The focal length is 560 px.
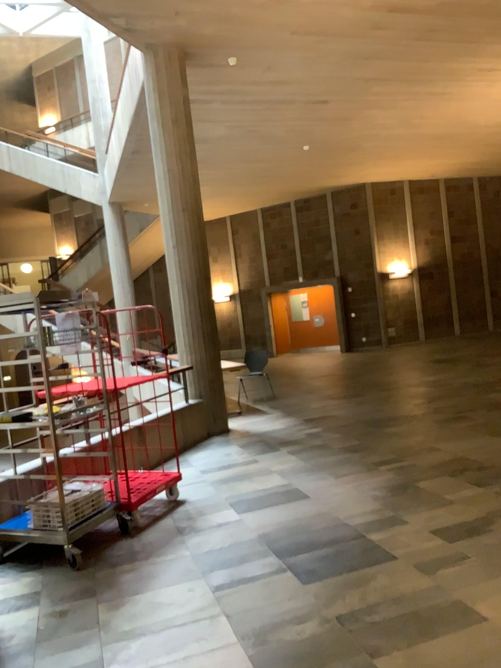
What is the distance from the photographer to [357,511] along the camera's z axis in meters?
3.90

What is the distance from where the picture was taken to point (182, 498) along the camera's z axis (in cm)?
462

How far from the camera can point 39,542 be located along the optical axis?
3645mm

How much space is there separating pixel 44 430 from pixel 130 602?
1.68m

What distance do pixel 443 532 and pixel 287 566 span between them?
3.26 ft

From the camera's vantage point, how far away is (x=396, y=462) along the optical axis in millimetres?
4852

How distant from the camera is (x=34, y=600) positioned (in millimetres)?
3182

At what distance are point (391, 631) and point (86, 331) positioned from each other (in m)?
2.81

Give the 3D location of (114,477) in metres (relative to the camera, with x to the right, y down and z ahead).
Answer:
(-1.06, 1.13, 4.36)

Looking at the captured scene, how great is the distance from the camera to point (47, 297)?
4160 millimetres

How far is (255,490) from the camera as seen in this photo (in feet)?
15.1

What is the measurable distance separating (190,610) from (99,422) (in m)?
1.84

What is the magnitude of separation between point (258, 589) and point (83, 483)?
177 cm

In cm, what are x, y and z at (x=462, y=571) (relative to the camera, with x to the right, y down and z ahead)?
(110, 125, 292)

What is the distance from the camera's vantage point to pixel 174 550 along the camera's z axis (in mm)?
3604

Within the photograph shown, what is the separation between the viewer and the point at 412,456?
4930mm

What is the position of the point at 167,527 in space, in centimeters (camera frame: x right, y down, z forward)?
(-61, 140, 403)
